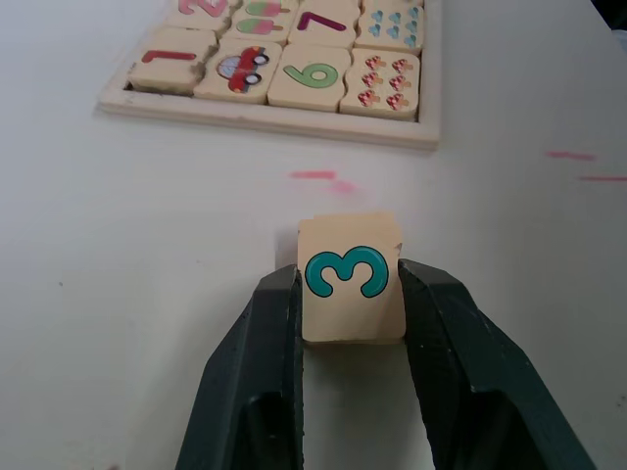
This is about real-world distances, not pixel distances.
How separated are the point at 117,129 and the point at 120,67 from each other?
34 millimetres

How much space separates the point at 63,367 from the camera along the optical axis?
9.4cm

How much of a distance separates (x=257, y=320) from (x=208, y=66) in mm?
118

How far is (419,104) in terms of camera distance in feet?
0.470

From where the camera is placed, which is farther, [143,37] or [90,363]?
[143,37]

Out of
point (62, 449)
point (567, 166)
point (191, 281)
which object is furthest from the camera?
point (567, 166)

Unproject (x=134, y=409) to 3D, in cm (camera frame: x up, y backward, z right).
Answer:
(-4.1, -8.9, -4.2)

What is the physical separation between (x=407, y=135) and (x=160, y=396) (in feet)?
0.358

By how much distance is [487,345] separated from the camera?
65mm

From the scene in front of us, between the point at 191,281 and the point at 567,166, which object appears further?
the point at 567,166

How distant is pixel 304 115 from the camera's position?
0.453 ft

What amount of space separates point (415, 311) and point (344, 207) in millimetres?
46

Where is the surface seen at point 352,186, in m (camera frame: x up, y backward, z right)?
(0.016, -0.125, 0.012)

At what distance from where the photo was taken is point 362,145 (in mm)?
134

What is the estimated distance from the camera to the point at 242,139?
13.5 cm

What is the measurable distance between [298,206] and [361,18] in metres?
0.102

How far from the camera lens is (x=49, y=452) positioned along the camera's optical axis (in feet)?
0.276

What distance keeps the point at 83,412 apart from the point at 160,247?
4.5 cm

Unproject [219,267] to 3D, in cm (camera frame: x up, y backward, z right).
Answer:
(-0.9, -10.9, -2.6)

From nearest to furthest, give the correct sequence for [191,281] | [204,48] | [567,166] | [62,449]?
[62,449] < [191,281] < [567,166] < [204,48]

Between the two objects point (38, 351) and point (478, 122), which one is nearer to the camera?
point (38, 351)

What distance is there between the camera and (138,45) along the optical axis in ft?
0.524

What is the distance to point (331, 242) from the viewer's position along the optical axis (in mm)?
100
